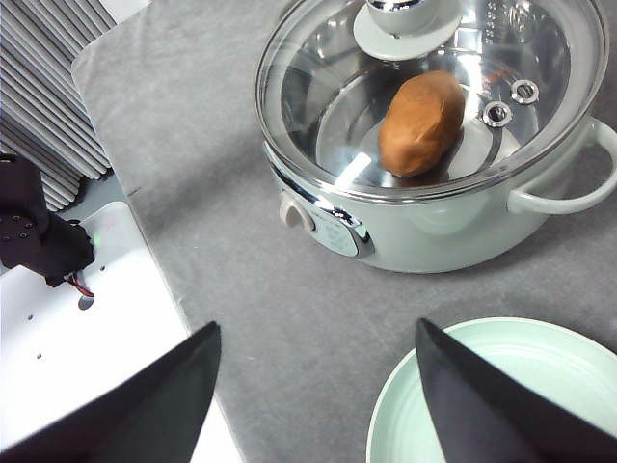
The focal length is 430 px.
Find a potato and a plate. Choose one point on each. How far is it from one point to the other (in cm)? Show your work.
Potato: at (420, 127), depth: about 32.7 cm
Plate: at (553, 361), depth: about 31.6 cm
Gap in the image plane: about 19.5 cm
Depth gap = 32.7 - 31.6 = 1.1 cm
Straight-line distance = sqrt(gap in the image plane^2 + depth gap^2) = sqrt(19.5^2 + 1.1^2) = 19.5 cm
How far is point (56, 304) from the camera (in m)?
0.474
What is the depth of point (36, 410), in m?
0.423
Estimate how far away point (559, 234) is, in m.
0.364
